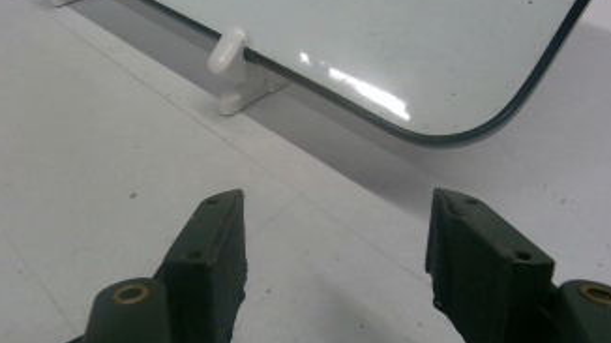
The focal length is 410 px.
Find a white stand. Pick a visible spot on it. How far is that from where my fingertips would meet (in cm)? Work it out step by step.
Where the fingertips would meet: pixel (333, 222), depth: about 11.2 cm
White stand: pixel (259, 81), depth: about 19.8 cm
Forward = object depth - fingertip depth = 19.8 - 11.2 = 8.6 cm
Right of the fingertips: about -2.9 cm
Down from the fingertips: about -6.3 cm
Distance = sqrt(forward^2 + right^2 + down^2) = sqrt(8.6^2 + (-2.9)^2 + (-6.3)^2) = 11.0 cm
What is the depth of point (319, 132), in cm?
19.3
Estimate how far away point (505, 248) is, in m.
0.072
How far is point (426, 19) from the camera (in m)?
0.148
